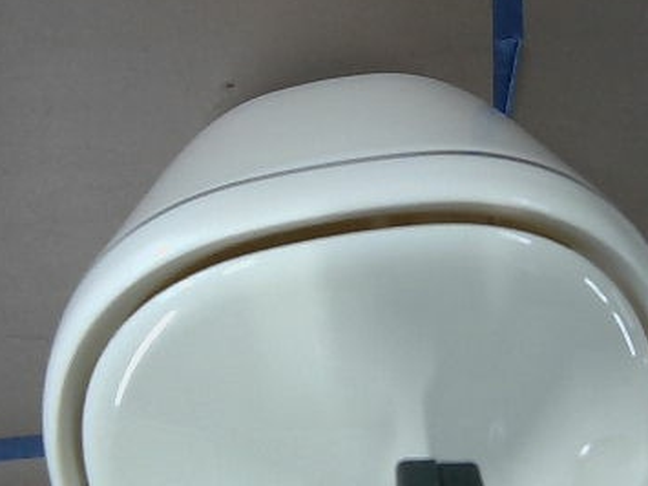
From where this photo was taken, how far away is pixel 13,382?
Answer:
Pixel 13,382 has a depth from the camera of 31.5 cm.
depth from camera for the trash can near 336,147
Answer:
From the lens, the trash can near 336,147 is about 17.3 cm away.
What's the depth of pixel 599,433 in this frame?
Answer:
Pixel 599,433 is at a depth of 16.3 cm.
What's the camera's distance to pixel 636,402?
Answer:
Seen from the camera, pixel 636,402 lies at a depth of 16.2 cm.
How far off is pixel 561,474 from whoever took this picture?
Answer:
Along the camera's viewing axis, pixel 561,474 is 16.6 cm out.
